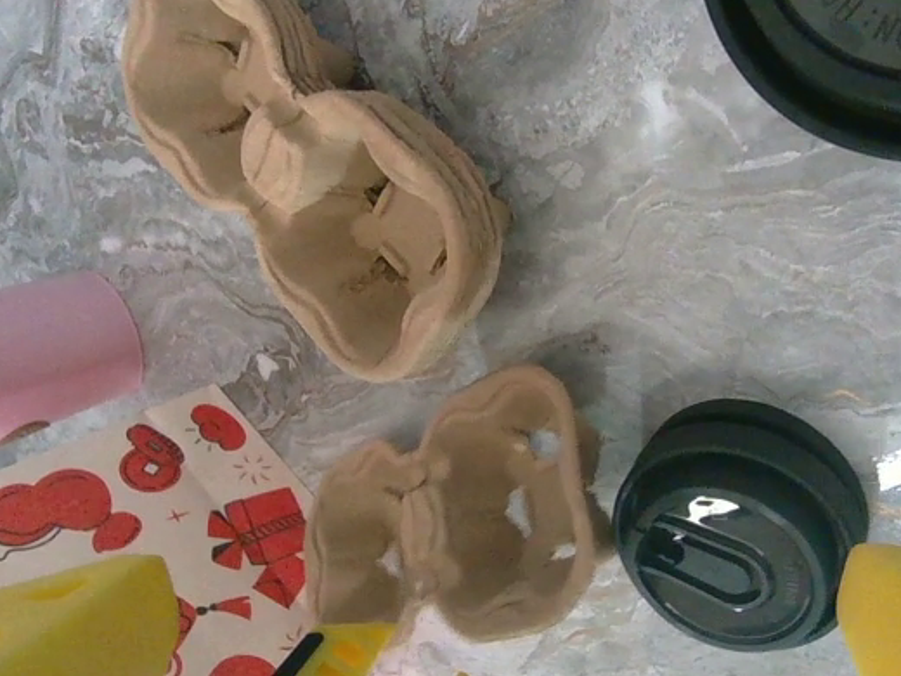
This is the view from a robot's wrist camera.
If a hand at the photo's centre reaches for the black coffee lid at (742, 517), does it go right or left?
right
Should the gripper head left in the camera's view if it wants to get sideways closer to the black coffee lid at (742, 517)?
no
